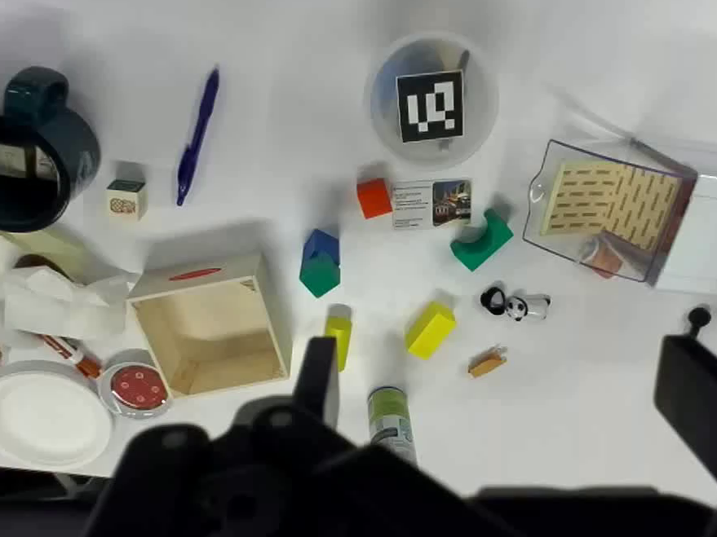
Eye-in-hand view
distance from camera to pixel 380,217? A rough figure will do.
64 centimeters
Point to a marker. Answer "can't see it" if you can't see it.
429,105
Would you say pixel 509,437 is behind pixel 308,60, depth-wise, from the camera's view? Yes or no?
yes
